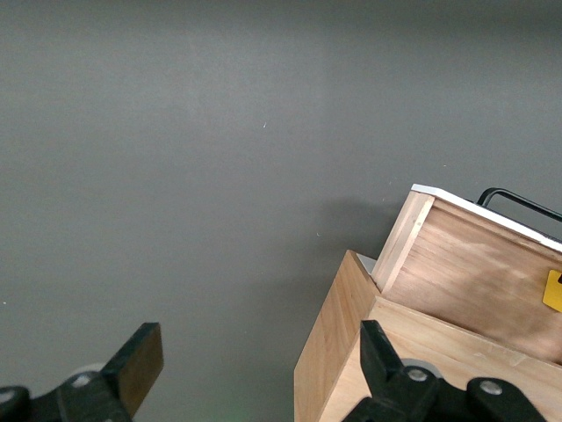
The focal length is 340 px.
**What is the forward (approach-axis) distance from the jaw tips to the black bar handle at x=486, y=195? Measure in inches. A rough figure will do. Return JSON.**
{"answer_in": 10}

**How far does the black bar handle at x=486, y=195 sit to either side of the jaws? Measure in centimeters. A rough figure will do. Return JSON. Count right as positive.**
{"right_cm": 26}

